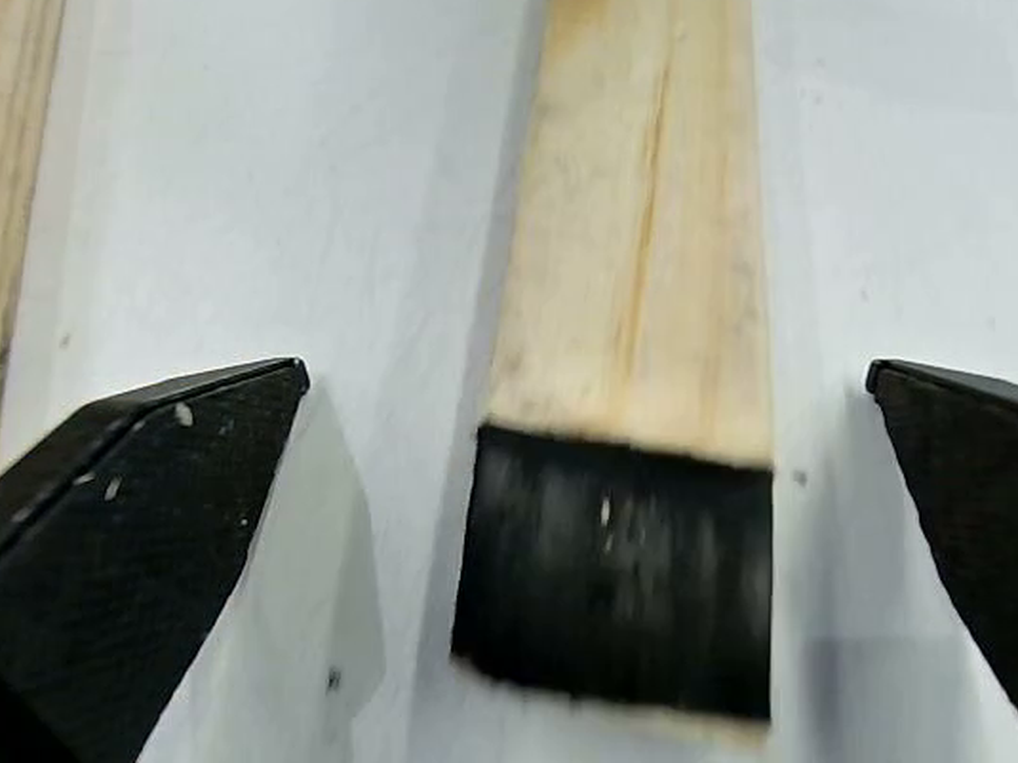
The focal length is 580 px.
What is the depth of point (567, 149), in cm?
10.3
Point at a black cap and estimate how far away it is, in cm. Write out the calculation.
Position in the image: (615, 571)
Edges: (462, 551), (772, 592)
Size in the image = √((772 − 462)² + (592 − 551)²) = 313 px
True size ≈ 4.4 cm
Depth = focal length × true size / size in the image = 580 × 4.4 / 313 = 8.2 cm
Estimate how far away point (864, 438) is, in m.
0.10
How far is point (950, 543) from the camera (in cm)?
7.7
